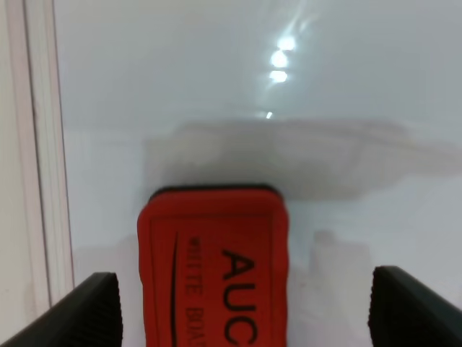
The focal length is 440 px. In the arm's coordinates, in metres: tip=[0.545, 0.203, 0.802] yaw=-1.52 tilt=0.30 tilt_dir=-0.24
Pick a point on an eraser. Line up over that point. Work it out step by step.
Eraser: at (217, 268)
Where the gripper would land: (236, 250)
Offset right in the image ≈ -0.006 m
Offset up in the image ≈ -0.007 m
Image right, in the arm's axes = (cos(yaw), sin(yaw)) = (cos(-1.52), sin(-1.52)) = (0.051, -0.999)
Image up, in the arm's axes = (-sin(yaw), cos(yaw)) = (0.999, 0.051)
Move = offset right × image right + offset up × image up = -0.006 × (0.051, -0.999) + (-0.007) × (0.999, 0.051) = (-0.007, 0.006) m
Goal = tip + move = (0.545, 0.203) + (-0.007, 0.006) = (0.538, 0.209) m
Length of the move = √((-0.007)² + 0.006²) = 0.009 m
Already lined up (within 0.02 m)? 0.009 < 0.02, so yes
